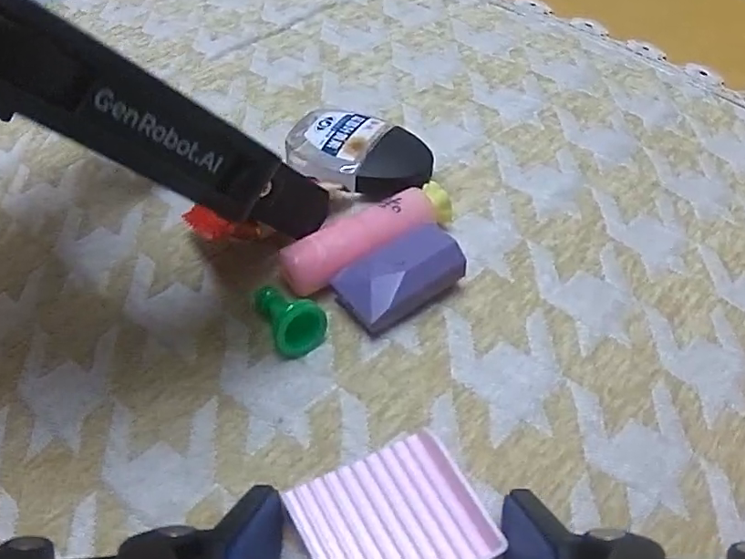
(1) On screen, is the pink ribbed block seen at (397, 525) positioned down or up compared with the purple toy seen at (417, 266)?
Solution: down
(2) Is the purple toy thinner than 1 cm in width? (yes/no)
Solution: no
